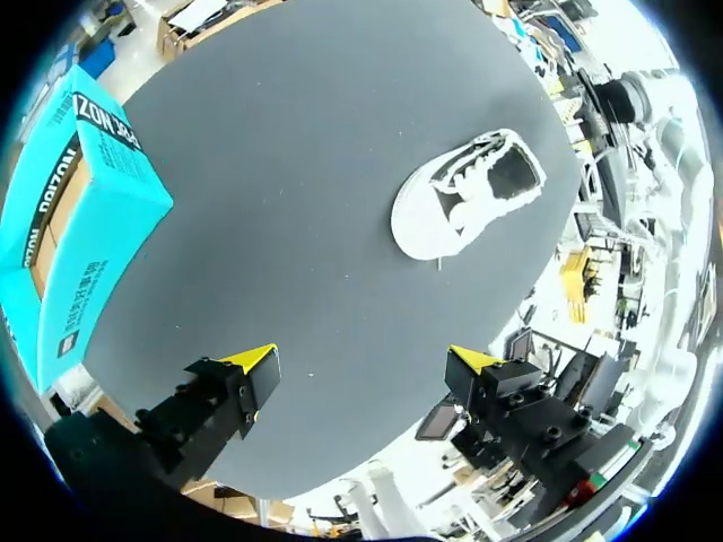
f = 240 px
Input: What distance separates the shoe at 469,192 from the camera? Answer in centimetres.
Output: about 23 cm
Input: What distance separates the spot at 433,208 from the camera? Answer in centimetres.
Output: about 24 cm
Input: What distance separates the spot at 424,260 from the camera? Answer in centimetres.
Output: about 30 cm
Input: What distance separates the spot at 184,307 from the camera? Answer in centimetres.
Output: about 22 cm
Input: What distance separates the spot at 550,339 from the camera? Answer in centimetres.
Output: about 129 cm
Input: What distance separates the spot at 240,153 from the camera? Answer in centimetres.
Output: about 22 cm
